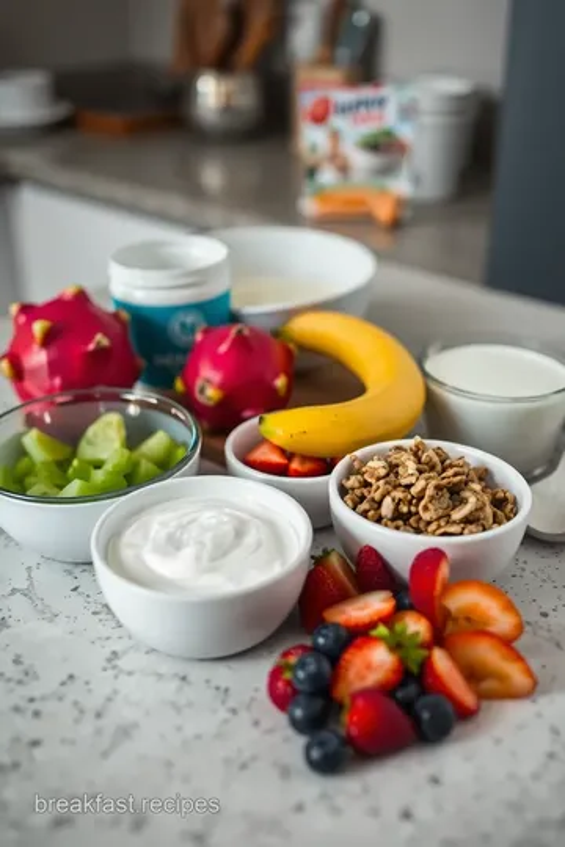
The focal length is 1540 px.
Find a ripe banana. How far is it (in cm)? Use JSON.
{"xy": [363, 411], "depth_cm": 89.2}
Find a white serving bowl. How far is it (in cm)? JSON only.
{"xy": [211, 610], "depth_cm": 74.8}
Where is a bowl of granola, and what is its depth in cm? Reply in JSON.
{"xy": [430, 505], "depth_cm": 80.3}
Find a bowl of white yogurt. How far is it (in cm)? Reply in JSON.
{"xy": [203, 563], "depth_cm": 77.1}
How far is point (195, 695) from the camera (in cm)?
75.1
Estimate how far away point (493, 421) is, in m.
0.91
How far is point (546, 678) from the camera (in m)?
0.76
